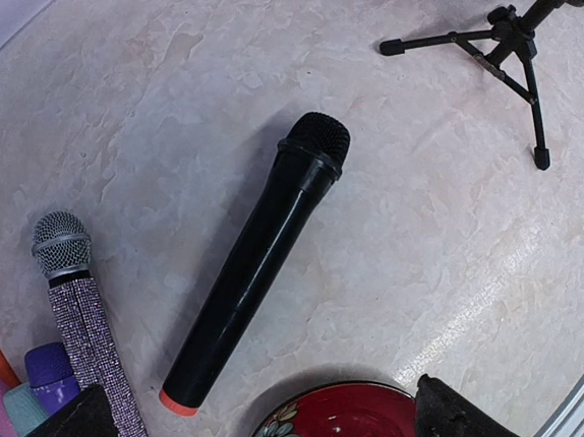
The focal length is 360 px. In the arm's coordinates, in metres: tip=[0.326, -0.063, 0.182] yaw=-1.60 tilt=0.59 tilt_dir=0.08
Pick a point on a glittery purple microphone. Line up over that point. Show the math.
Glittery purple microphone: at (62, 240)
Spot straight below the gripper: (280, 325)
Offset right in the picture ~ -0.157 m
Offset up in the picture ~ 0.064 m
Picture right, in the arm's axes = (cos(yaw), sin(yaw)) = (cos(-1.60), sin(-1.60)) = (-0.029, -1.000)
Picture up, in the arm's axes = (-sin(yaw), cos(yaw)) = (1.000, -0.029)
Move = offset right * picture right + offset up * picture up = -0.157 * (-0.029, -1.000) + 0.064 * (1.000, -0.029) = (0.069, 0.155) m
Target = tip + move = (0.326, -0.063) + (0.069, 0.155) = (0.395, 0.092) m
Distance to move = sqrt(0.069**2 + 0.155**2) = 0.170 m
Lined up to begin with (within 0.02 m)? 0.170 >= 0.02, so no
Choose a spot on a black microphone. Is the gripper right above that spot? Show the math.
Black microphone: at (311, 155)
Spot straight below the gripper: (280, 325)
Offset right in the picture ~ 0.026 m
Offset up in the picture ~ 0.115 m
Picture right, in the arm's axes = (cos(yaw), sin(yaw)) = (cos(-1.60), sin(-1.60)) = (-0.029, -1.000)
Picture up, in the arm's axes = (-sin(yaw), cos(yaw)) = (1.000, -0.029)
Move = offset right * picture right + offset up * picture up = 0.026 * (-0.029, -1.000) + 0.115 * (1.000, -0.029) = (0.114, -0.029) m
Target = tip + move = (0.326, -0.063) + (0.114, -0.029) = (0.440, -0.092) m
Distance to move = sqrt(0.114**2 + (-0.029)**2) = 0.118 m
Lined up (within 0.02 m)? 0.118 >= 0.02, so no
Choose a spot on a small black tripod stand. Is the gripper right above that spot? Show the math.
Small black tripod stand: at (513, 29)
Spot straight below the gripper: (280, 325)
Offset right in the picture ~ 0.199 m
Offset up in the picture ~ 0.217 m
Picture right, in the arm's axes = (cos(yaw), sin(yaw)) = (cos(-1.60), sin(-1.60)) = (-0.029, -1.000)
Picture up, in the arm's axes = (-sin(yaw), cos(yaw)) = (1.000, -0.029)
Move = offset right * picture right + offset up * picture up = 0.199 * (-0.029, -1.000) + 0.217 * (1.000, -0.029) = (0.211, -0.205) m
Target = tip + move = (0.326, -0.063) + (0.211, -0.205) = (0.537, -0.268) m
Distance to move = sqrt(0.211**2 + (-0.205)**2) = 0.294 m
Lined up (within 0.02 m)? 0.294 >= 0.02, so no
